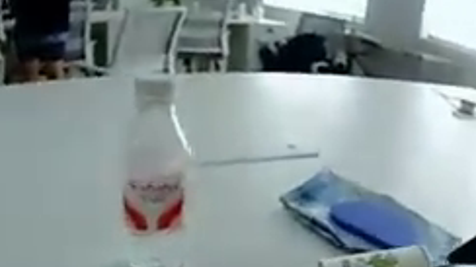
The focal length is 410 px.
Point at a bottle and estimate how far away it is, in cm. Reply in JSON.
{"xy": [157, 158], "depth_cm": 29.3}
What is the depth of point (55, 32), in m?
2.359
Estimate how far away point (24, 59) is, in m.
2.357
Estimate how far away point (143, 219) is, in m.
0.309
